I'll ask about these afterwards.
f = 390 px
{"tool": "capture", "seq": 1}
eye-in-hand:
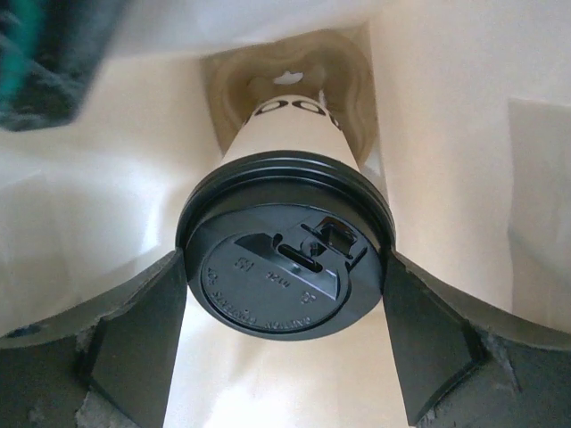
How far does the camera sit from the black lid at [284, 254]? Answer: The black lid at [284, 254] has a depth from the camera of 5.4 in.
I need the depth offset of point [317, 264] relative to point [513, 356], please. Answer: Point [317, 264] is more remote from the camera than point [513, 356] by 3.0 in.
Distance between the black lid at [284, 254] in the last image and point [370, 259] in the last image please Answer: Between the black lid at [284, 254] in the last image and point [370, 259] in the last image, the distance is 1.2 in.
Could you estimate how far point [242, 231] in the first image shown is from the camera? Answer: Point [242, 231] in the first image shown has a depth from the camera of 5.2 in.
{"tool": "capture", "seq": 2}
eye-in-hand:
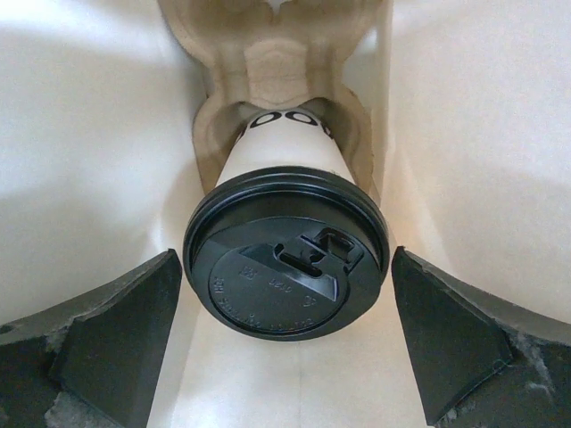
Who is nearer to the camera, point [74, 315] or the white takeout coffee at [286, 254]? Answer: When point [74, 315] and the white takeout coffee at [286, 254] are compared by distance to the camera, the closer is point [74, 315].
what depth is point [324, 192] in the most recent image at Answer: Seen from the camera, point [324, 192] in the most recent image lies at a depth of 5.0 in.
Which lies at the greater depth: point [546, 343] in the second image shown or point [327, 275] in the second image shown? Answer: Depth comparison of point [546, 343] in the second image shown and point [327, 275] in the second image shown: the farther is point [327, 275] in the second image shown.
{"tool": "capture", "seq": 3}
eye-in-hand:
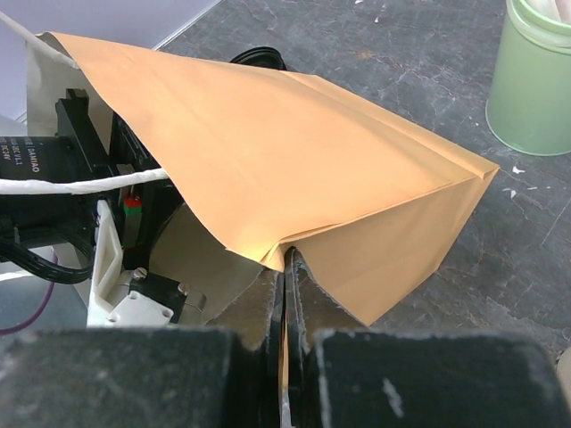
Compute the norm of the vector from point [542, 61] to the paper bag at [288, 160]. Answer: The distance separating point [542, 61] and the paper bag at [288, 160] is roughly 9.0 in.
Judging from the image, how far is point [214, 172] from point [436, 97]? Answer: The vector from point [214, 172] to point [436, 97] has a length of 14.2 in.
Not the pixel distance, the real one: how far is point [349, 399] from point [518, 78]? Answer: Straight-line distance, point [349, 399] to point [518, 78]: 14.0 in.
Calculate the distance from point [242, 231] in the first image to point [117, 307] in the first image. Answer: The 3D distance between point [242, 231] in the first image and point [117, 307] in the first image comes to 2.0 in.
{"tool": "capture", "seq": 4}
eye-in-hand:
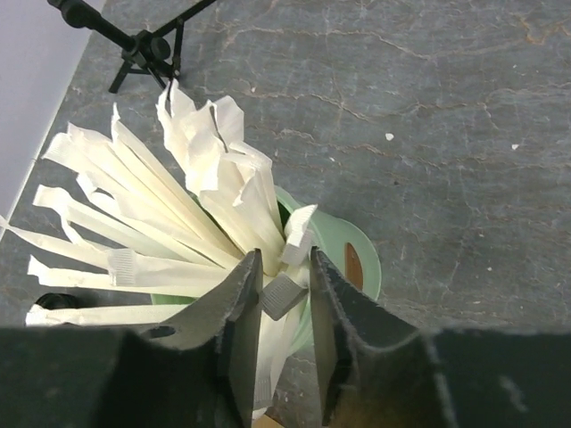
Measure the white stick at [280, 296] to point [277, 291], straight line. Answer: The white stick at [280, 296] and point [277, 291] sit about 0.1 in from each other.
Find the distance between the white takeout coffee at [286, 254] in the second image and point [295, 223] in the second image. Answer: A straight line from the white takeout coffee at [286, 254] in the second image to point [295, 223] in the second image would be 0.5 in long.
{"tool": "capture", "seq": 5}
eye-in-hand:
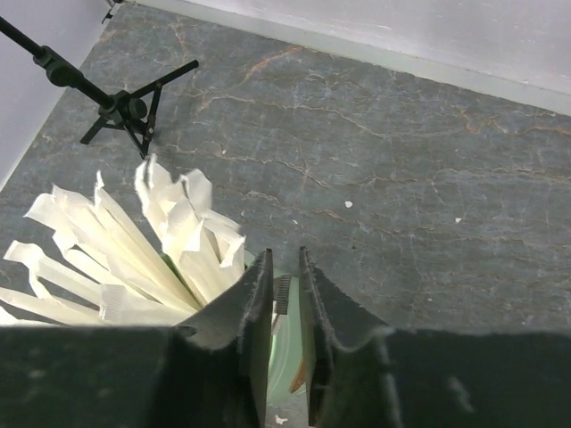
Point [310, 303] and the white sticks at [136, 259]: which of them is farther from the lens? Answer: Of the two, point [310, 303] and the white sticks at [136, 259], the farther is the white sticks at [136, 259].
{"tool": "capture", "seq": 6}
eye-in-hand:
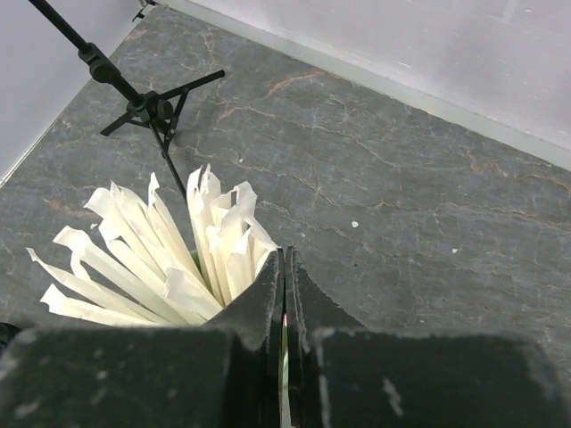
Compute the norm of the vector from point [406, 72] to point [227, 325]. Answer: Measured point to point, point [406, 72] and point [227, 325] are 16.8 in apart.
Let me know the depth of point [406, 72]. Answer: The estimated depth of point [406, 72] from the camera is 17.1 in.
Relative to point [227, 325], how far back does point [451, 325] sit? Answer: Measured from the camera, point [451, 325] sits behind point [227, 325] by 10.3 in.
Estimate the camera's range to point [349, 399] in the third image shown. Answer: Seen from the camera, point [349, 399] in the third image shown lies at a depth of 1.2 in.
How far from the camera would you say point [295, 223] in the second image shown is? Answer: The distance between the lens and point [295, 223] in the second image shown is 4.7 in.
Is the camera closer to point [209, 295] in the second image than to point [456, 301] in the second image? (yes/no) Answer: No
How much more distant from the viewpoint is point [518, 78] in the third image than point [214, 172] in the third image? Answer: The depth of point [518, 78] in the third image exceeds that of point [214, 172] in the third image by 6.2 in.
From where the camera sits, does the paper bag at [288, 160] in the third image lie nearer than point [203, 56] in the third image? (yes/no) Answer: Yes
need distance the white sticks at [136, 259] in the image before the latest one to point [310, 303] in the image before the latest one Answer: From the white sticks at [136, 259] in the image before the latest one to point [310, 303] in the image before the latest one it is 4.2 in.
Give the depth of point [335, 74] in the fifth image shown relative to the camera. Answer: The camera is separated from point [335, 74] in the fifth image shown by 16.6 in.
